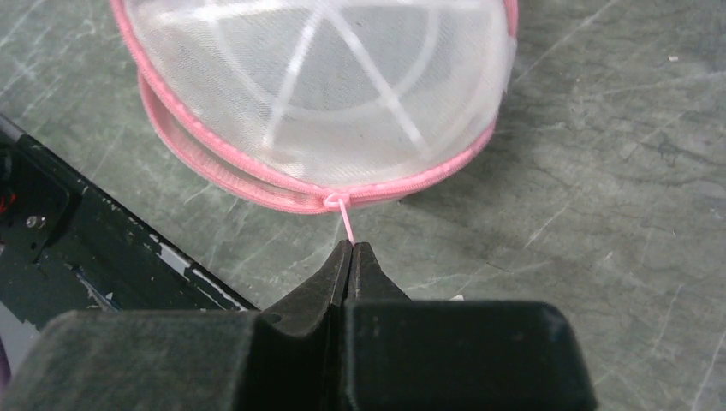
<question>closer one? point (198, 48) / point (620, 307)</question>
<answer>Point (198, 48), by the look of it.</answer>
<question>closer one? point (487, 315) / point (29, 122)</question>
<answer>Point (487, 315), by the look of it.</answer>
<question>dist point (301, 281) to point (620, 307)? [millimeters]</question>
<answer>Estimated: 183 mm.</answer>
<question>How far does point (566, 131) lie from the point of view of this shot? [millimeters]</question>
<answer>Estimated at 213 mm.</answer>
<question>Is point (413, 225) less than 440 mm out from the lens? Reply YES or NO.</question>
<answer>YES</answer>
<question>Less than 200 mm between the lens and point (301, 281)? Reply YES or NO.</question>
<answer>NO</answer>
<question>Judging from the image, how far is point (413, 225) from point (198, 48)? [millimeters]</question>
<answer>They're about 148 mm apart.</answer>
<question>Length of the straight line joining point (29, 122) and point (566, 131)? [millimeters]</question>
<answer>It's about 474 mm.</answer>
